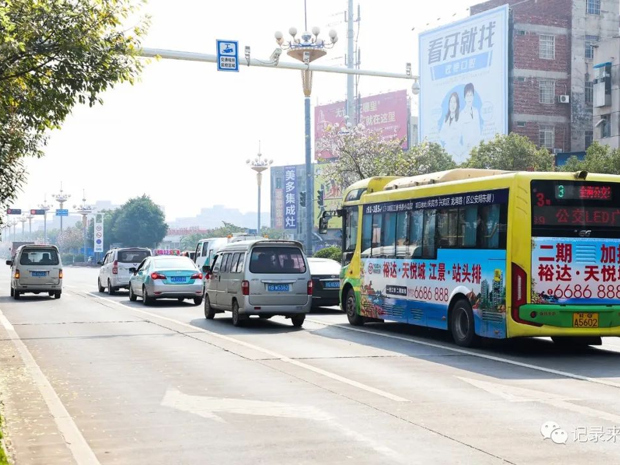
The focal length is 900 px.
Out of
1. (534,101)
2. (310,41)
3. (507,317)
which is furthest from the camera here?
(534,101)

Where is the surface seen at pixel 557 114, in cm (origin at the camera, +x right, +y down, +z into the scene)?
(1957, -931, 7065)

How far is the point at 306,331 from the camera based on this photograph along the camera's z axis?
18.8m

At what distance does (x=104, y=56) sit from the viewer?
49.8 ft

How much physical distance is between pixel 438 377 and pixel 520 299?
2.74 meters

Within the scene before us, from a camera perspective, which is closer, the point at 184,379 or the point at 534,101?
the point at 184,379

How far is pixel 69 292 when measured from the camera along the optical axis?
125ft

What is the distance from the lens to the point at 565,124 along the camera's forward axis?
71.3 m

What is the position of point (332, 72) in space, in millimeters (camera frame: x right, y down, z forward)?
(634, -4440, 24778)

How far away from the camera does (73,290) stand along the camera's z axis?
130 feet

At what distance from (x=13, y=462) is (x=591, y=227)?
9.99 metres

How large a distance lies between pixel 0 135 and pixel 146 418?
21.6 ft

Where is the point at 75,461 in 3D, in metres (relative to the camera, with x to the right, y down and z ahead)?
(-1.84, 1.80, 7.05)

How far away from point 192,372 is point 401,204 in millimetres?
7320

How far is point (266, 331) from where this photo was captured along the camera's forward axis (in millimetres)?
18739

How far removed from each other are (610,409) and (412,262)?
8222 mm

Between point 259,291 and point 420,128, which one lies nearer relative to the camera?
point 259,291

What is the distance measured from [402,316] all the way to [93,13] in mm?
8067

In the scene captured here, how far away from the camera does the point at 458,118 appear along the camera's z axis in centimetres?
7319

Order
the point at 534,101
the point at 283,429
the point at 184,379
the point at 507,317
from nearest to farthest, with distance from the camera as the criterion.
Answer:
the point at 283,429
the point at 184,379
the point at 507,317
the point at 534,101

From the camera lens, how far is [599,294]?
14032mm

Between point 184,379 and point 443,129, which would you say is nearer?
point 184,379

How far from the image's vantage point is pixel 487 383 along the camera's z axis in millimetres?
11067
